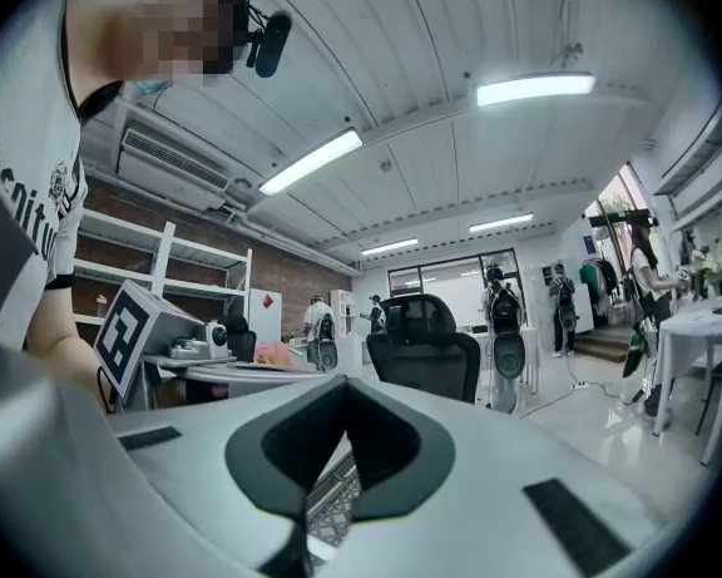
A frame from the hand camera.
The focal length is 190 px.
[request] Is it the surface at (476,344) or the surface at (198,192) that's closer to the camera?
[reply] The surface at (476,344)
[request] Say the depth of the surface at (515,186). (in centimeters)
[reply] 224 cm
[request] Find which of the surface at (405,178) and the surface at (258,243) lies farther from the camera.
[reply] The surface at (258,243)
[request] Tell me the distance between the camera and the surface at (260,289). (in centimeters)
[reply] 278 cm
[request] i need the depth for the surface at (441,197)
(in centimeters)
[reply] 260 cm
